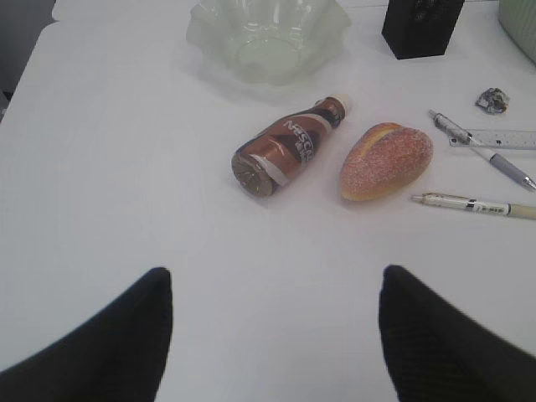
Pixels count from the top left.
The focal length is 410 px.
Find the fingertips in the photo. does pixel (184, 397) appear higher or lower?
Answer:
lower
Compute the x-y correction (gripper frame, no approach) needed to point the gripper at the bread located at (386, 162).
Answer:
right: 10.8 centimeters and down: 4.7 centimeters
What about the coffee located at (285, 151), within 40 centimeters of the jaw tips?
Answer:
yes
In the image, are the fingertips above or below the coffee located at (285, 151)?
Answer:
below
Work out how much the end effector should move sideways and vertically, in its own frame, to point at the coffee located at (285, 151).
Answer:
right: 1.2 centimeters and down: 4.0 centimeters
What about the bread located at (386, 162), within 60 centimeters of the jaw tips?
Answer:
yes
